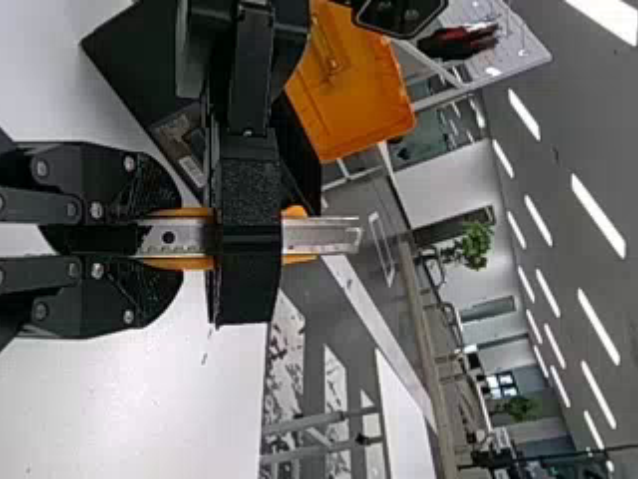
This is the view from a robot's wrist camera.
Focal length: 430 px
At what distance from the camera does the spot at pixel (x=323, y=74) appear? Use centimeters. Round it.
roughly 71 cm
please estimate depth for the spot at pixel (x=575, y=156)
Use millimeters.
roughly 5300 mm
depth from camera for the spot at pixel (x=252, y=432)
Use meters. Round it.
roughly 0.57 m
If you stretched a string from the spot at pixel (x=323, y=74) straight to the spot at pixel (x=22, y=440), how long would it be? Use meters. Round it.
roughly 0.62 m
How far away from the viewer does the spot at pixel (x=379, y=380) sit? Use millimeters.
roughly 1305 mm
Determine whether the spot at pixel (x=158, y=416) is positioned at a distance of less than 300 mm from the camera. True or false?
false
